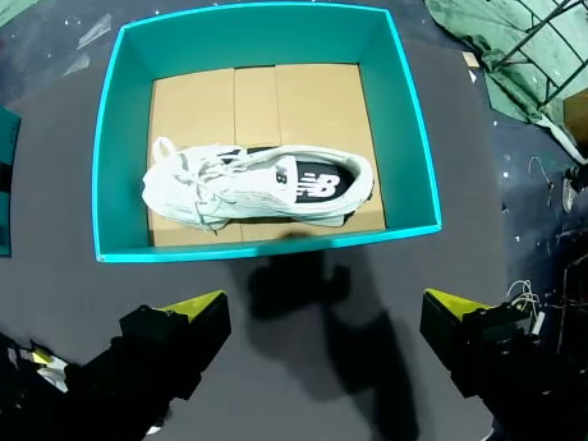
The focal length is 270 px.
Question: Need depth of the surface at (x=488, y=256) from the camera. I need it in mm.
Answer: 413

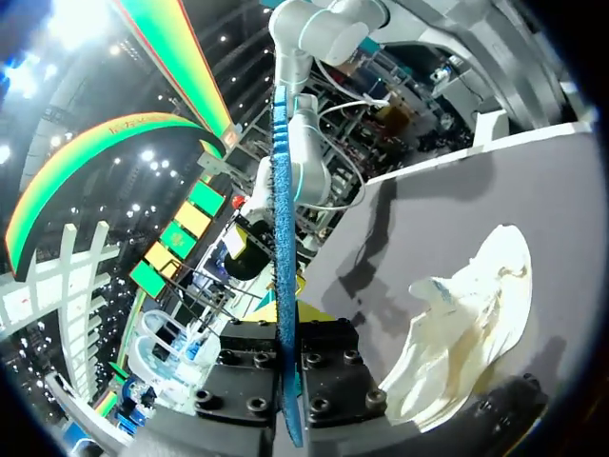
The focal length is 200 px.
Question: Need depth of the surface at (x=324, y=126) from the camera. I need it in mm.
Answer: 2349

